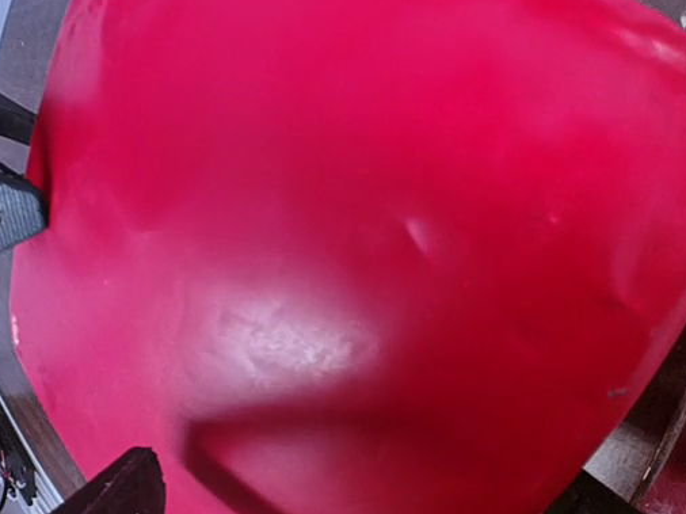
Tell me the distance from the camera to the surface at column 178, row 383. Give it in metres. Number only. 0.100
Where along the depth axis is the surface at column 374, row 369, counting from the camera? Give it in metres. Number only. 0.075
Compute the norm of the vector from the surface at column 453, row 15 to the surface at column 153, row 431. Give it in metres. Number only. 0.114
